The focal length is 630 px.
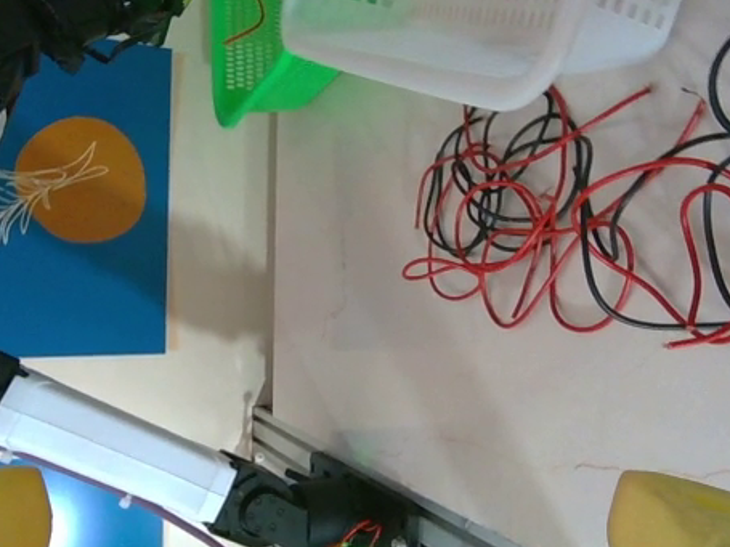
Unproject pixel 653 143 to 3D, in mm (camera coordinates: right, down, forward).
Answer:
(151, -68, 340)

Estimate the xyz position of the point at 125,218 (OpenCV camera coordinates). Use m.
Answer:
(-0.312, -0.071, 0.803)

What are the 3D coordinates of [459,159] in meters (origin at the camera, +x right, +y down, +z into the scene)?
(0.070, -0.085, 0.474)

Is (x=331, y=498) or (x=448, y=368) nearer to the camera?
(x=448, y=368)

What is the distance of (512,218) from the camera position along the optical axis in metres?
0.411

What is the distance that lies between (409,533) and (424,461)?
0.062 meters

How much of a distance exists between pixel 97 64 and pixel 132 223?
210 millimetres

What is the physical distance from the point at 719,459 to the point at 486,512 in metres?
0.184

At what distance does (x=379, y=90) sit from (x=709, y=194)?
13.74 inches

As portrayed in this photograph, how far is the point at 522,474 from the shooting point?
420 mm

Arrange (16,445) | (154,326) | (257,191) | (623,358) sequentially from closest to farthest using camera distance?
(623,358) < (16,445) < (154,326) < (257,191)

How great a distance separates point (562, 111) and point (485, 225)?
89mm

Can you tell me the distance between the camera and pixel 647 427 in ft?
1.116

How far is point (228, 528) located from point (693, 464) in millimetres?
353

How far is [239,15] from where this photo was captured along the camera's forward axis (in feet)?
2.512

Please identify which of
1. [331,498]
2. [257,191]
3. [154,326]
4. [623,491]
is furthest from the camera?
[257,191]

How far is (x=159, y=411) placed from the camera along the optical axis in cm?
82.2

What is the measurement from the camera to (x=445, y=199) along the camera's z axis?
499 millimetres

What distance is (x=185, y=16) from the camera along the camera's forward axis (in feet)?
2.770

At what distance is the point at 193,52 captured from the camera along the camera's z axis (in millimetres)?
853

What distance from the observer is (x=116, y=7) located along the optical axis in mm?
512

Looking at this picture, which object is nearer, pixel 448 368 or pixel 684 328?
pixel 684 328
